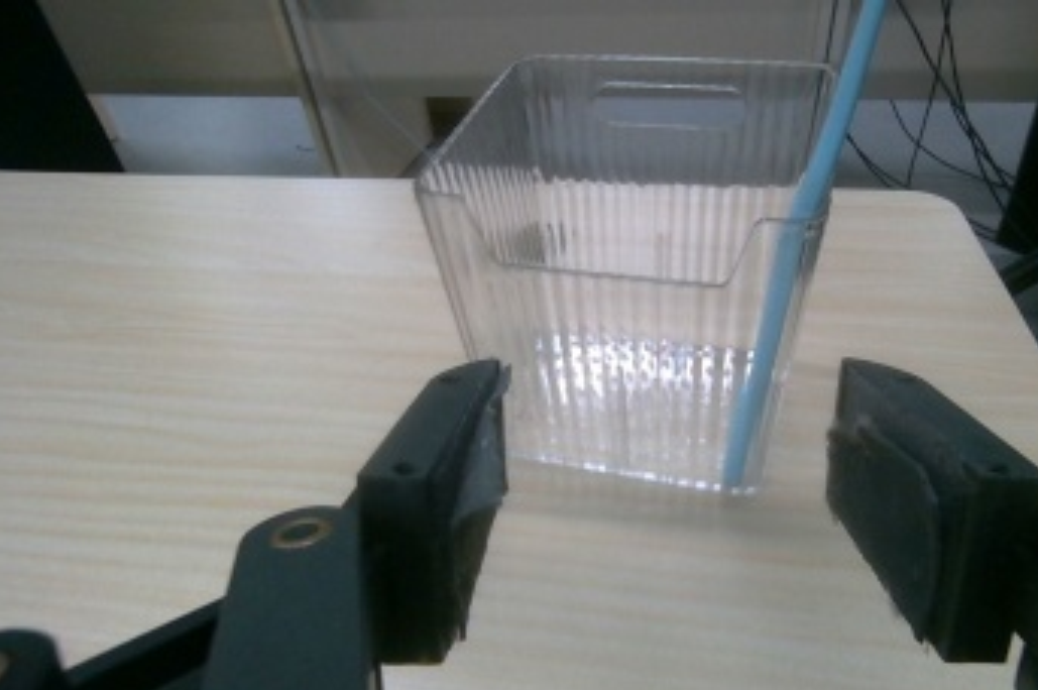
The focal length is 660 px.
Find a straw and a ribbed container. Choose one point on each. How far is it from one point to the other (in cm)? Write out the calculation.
Straw: at (818, 177), depth: about 15.9 cm
Ribbed container: at (609, 183), depth: about 25.3 cm
Gap across the image: about 5.6 cm
Depth gap = 25.3 - 15.9 = 9.4 cm
Distance = sqrt(gap across the image^2 + depth gap^2) = sqrt(5.6^2 + 9.4^2) = 10.9 cm
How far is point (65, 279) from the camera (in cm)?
35.5
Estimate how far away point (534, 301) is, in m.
0.190
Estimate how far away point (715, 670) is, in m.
0.182
